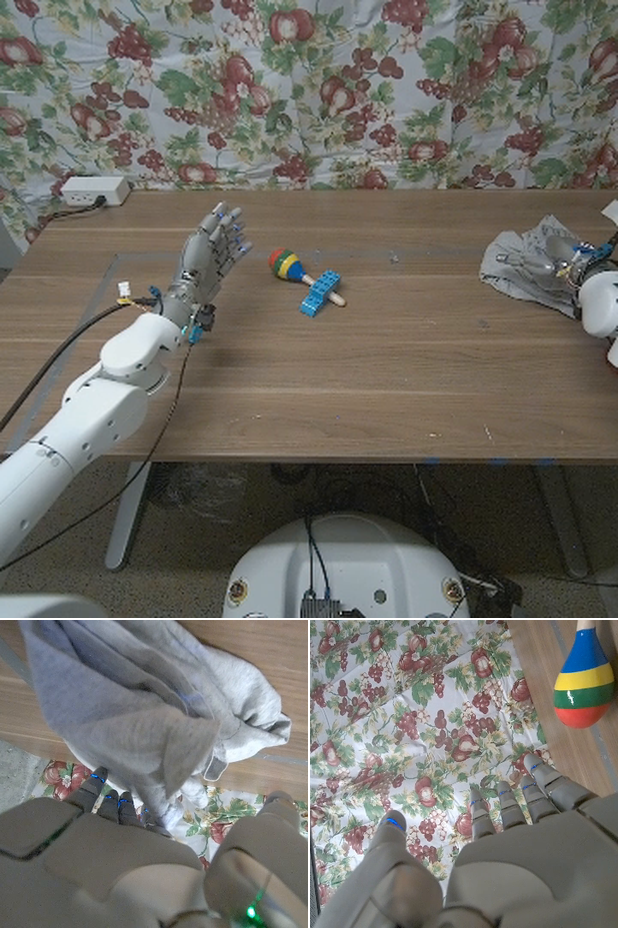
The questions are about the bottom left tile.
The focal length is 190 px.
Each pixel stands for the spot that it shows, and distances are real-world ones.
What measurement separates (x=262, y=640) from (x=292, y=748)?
0.511ft

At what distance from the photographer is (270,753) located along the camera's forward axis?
0.784ft

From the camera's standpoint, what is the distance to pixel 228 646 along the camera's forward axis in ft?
0.37

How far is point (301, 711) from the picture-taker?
15.3cm

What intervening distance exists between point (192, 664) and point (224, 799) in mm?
434

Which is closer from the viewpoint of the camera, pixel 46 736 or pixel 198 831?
pixel 46 736

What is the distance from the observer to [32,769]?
543 mm

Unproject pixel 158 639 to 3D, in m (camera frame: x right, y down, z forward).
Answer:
(0.003, -0.067, 0.103)

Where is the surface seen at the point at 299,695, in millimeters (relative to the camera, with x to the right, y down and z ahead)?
(110, -55, 137)

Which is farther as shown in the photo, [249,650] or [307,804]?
[307,804]

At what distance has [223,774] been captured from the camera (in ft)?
1.23

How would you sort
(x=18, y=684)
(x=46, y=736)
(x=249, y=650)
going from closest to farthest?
(x=249, y=650) < (x=18, y=684) < (x=46, y=736)

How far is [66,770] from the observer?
0.54 metres

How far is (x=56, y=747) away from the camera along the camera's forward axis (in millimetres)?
410

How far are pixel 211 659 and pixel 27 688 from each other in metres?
0.20

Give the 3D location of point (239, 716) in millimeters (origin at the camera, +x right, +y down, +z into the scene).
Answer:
(71, -43, 153)

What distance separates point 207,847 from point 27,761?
510 millimetres

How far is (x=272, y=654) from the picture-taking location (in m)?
0.11

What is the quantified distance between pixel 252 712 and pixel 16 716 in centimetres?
31.6

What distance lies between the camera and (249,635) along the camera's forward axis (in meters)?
0.10

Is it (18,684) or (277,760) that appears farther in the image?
(277,760)

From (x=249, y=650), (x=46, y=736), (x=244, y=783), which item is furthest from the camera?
(x=244, y=783)

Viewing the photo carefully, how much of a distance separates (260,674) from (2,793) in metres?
0.55
